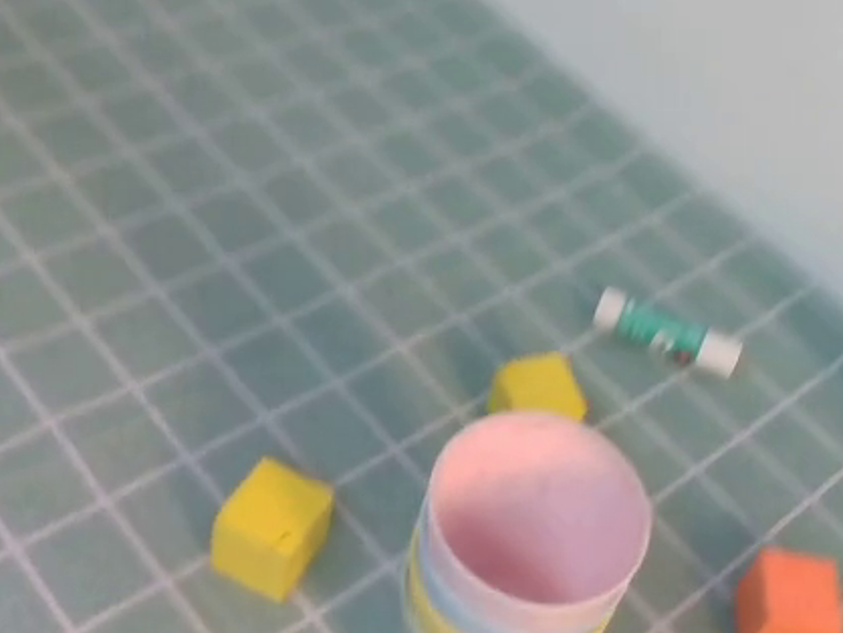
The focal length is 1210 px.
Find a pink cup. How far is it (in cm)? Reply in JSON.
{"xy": [537, 515], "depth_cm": 45.9}
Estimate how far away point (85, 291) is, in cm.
59.3
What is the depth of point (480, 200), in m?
0.712
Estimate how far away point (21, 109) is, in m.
0.671
